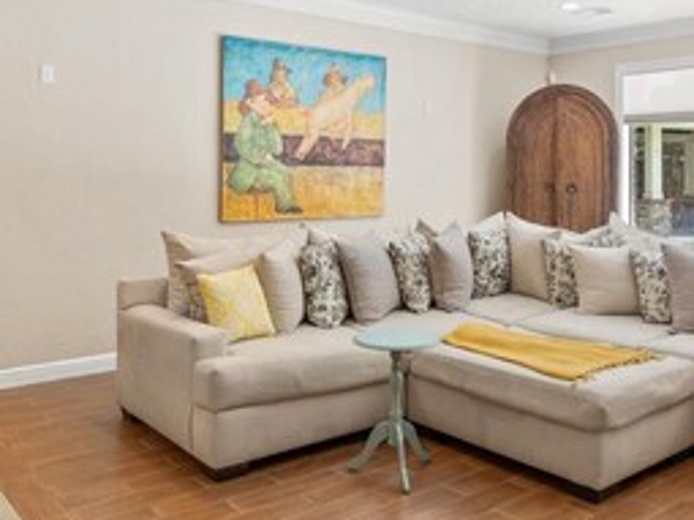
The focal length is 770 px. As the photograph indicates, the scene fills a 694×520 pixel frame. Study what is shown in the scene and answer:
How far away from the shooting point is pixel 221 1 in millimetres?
5304

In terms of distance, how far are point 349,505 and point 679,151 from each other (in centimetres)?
488

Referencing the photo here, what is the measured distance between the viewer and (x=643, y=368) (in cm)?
319

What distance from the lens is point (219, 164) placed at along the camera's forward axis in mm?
5426

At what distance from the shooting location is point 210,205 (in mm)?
5446

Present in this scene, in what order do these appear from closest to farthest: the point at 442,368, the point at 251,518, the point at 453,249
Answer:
1. the point at 251,518
2. the point at 442,368
3. the point at 453,249

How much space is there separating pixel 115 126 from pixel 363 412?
8.29ft

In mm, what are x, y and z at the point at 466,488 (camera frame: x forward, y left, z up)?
(3199, -501, -911)

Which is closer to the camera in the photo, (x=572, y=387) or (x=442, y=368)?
(x=572, y=387)

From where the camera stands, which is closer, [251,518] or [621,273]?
[251,518]

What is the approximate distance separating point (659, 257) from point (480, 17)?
3093mm

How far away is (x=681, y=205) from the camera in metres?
6.57

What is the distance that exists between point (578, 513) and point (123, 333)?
231 centimetres

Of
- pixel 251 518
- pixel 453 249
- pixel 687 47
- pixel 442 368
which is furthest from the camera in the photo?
pixel 687 47

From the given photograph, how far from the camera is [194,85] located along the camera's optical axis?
5265mm

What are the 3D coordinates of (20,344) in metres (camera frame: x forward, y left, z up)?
(4.81, 1.86, -0.46)

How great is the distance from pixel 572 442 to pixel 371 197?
11.3 ft

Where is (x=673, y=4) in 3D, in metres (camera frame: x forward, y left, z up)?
(5.53, -2.52, 1.97)

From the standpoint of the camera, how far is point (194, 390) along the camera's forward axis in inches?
133

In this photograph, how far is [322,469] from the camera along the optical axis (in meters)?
3.45

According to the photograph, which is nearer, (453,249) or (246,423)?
(246,423)

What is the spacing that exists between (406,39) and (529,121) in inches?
54.2

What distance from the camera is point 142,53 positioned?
5045 mm
